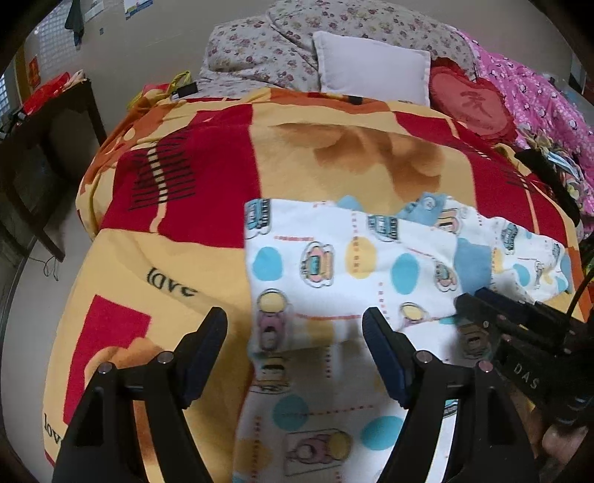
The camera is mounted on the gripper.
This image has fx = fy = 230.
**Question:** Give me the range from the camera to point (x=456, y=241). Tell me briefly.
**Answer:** From the lens, point (x=456, y=241) is about 17.7 centimeters away.

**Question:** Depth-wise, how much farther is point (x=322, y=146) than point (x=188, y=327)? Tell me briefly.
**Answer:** In this image, point (x=322, y=146) is behind point (x=188, y=327) by roughly 4.9 centimeters.

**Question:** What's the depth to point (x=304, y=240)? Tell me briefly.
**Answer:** From the viewpoint of this photo, point (x=304, y=240) is 17.1 centimeters away.

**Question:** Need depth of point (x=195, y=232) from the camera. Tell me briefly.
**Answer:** The distance from the camera to point (x=195, y=232) is 20.7 centimeters.

